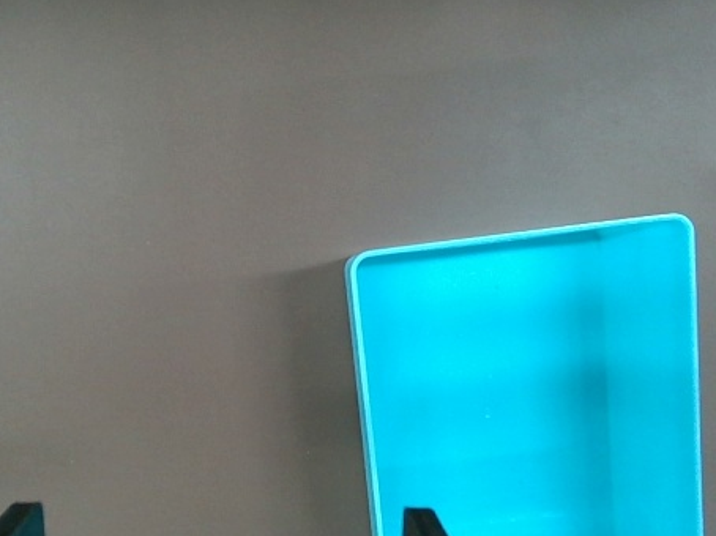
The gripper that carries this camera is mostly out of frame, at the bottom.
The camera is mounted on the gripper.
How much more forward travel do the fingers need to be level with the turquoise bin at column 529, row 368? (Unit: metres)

approx. 0.365 metres

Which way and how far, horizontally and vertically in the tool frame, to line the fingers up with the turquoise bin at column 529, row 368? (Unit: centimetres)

24.2 centimetres to the right and 4.4 centimetres down

